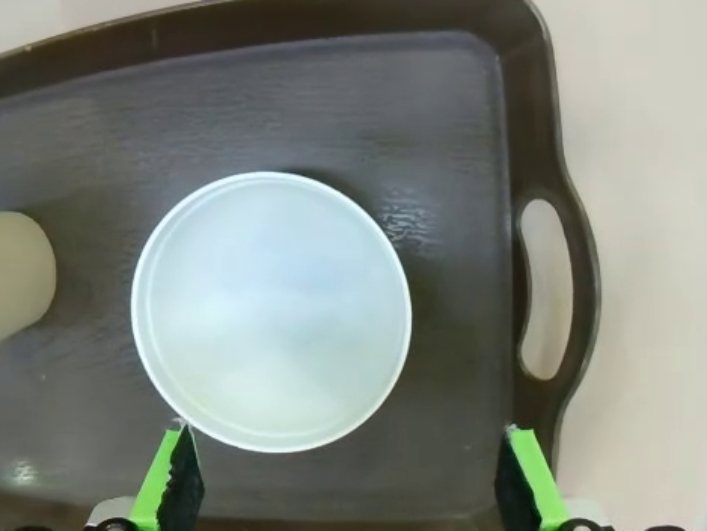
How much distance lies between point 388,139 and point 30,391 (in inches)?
10.54

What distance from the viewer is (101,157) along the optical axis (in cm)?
27.4

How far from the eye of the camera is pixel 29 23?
0.902 feet

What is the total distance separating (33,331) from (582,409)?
31.6 centimetres

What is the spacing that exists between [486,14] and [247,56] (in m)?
0.12

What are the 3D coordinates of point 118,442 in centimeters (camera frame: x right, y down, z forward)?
(-14.1, 10.6, 29.8)

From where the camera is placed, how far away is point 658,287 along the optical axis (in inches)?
9.51

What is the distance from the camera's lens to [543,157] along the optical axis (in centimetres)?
23.6

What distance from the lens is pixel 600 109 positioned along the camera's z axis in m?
0.23

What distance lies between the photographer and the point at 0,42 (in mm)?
280

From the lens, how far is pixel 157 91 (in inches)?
10.39

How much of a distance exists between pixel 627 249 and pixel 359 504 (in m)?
0.19

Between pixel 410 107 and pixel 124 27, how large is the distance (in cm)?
14.4

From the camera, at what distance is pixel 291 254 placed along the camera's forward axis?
0.797 ft

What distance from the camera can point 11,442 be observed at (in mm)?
314

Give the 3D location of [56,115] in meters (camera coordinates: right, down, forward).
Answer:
(-0.169, -0.088, 0.275)

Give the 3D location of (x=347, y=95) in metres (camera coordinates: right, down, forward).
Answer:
(-0.002, -0.080, 0.250)

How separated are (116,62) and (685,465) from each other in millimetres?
375
